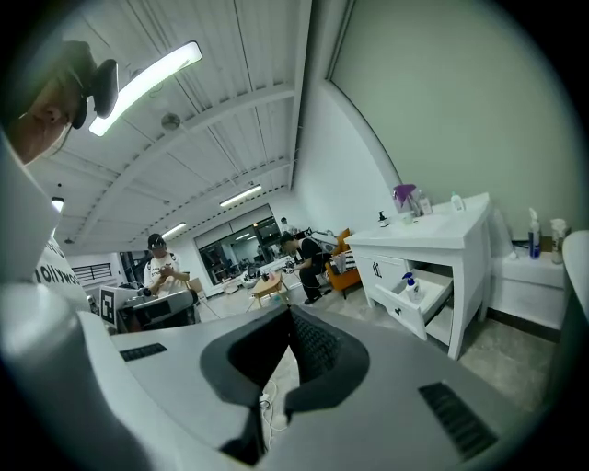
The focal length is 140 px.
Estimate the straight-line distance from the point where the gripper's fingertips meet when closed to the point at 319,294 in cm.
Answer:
212.4

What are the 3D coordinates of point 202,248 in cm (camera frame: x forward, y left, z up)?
(427.9, 301.7, -42.7)

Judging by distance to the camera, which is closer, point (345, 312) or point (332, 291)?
point (345, 312)

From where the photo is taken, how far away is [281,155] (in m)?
3.07

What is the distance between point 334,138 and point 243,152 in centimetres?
178.8

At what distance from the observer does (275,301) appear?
102.08 inches

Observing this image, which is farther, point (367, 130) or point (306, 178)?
point (306, 178)

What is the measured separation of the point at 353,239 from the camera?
43.14 inches

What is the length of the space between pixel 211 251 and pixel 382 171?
4.88 metres

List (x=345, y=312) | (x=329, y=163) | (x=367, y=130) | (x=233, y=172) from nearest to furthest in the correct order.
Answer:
(x=367, y=130) < (x=345, y=312) < (x=329, y=163) < (x=233, y=172)

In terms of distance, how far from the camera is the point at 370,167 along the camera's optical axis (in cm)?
116.0

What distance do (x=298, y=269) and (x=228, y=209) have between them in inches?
136.56

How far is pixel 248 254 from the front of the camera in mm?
4340

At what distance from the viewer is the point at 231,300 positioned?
3.63 metres

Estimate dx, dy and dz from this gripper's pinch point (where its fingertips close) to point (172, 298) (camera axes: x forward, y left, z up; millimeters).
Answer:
(45, 160, -35)

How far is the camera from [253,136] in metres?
2.10

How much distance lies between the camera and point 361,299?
1480mm

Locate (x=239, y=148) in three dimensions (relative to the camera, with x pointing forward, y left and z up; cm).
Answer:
(225.2, 94.1, 163.8)

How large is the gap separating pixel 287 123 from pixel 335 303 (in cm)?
300.4

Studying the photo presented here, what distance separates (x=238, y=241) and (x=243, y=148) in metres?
2.85

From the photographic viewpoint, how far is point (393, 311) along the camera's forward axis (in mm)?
577

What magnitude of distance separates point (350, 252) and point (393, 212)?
0.70 m

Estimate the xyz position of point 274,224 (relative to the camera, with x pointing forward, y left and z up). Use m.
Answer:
(4.392, 0.499, 0.395)

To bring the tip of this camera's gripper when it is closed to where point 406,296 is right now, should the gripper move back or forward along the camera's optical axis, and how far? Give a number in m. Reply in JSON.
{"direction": "forward", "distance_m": 0.439}

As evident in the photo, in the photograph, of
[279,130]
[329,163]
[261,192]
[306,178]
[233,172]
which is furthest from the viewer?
[261,192]

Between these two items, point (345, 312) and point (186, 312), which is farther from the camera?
point (345, 312)

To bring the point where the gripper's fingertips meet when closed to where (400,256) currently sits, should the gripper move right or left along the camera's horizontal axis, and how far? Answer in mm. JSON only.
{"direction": "right", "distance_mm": 627}
